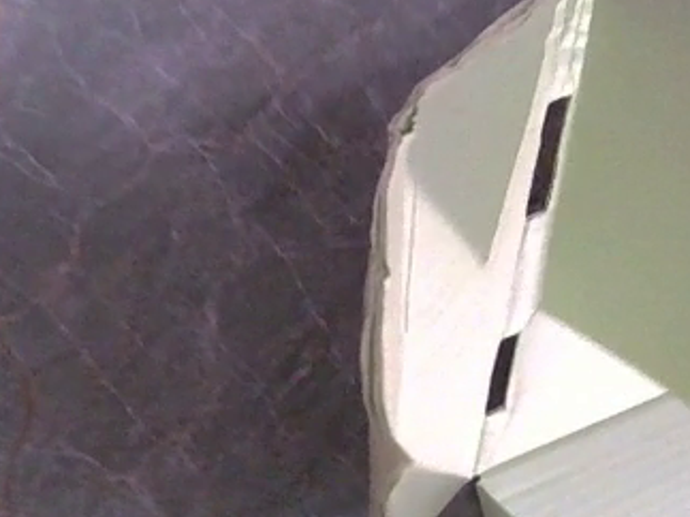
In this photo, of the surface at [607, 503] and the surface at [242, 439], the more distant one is the surface at [607, 503].
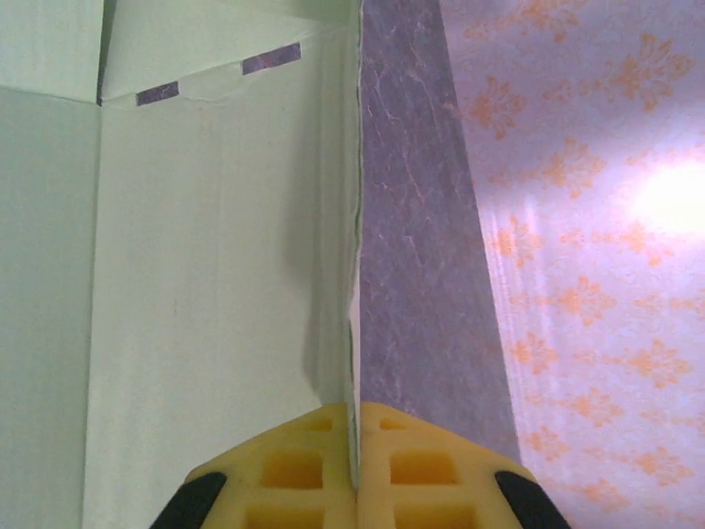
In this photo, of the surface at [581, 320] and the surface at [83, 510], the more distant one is the surface at [581, 320].
